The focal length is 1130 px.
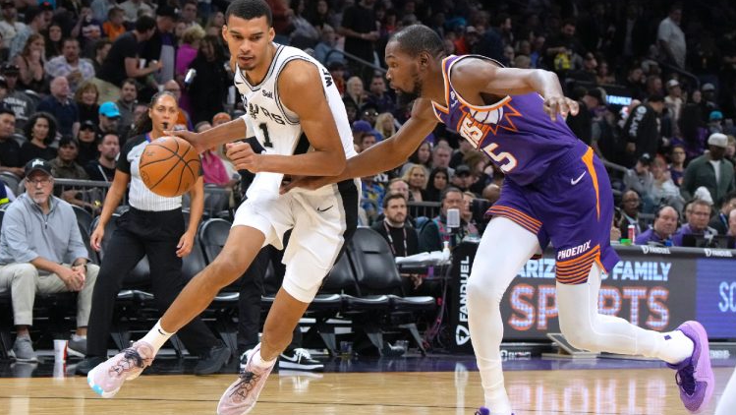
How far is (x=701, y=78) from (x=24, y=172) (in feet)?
52.4

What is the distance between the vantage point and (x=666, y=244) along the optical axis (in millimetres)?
12009

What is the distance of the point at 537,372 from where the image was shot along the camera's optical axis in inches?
363

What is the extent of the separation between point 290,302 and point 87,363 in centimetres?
287

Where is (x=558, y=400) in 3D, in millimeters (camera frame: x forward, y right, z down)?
(7061, 1189, 1205)

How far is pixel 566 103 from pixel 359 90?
1099cm

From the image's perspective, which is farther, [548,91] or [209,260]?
[209,260]

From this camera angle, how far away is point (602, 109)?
18.0 meters

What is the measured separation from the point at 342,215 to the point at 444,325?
519 cm

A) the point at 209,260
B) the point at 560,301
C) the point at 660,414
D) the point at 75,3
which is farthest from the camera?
the point at 75,3

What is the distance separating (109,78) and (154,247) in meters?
5.63

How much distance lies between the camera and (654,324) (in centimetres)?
1121

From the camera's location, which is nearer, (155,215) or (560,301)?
(560,301)

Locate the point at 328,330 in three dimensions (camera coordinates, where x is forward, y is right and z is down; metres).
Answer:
(10.36, -0.36, 1.13)

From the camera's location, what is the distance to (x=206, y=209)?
36.9 ft

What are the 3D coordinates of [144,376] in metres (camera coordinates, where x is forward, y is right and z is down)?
(8.14, -1.60, 1.21)

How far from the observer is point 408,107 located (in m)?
15.7

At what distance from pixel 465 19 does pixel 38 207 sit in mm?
12429

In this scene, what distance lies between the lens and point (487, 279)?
5140 mm

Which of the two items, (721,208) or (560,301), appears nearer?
(560,301)

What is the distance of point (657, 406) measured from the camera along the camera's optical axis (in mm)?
6821

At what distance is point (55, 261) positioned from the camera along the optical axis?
9162mm

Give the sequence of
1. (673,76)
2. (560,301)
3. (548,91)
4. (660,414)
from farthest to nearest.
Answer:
(673,76), (660,414), (560,301), (548,91)
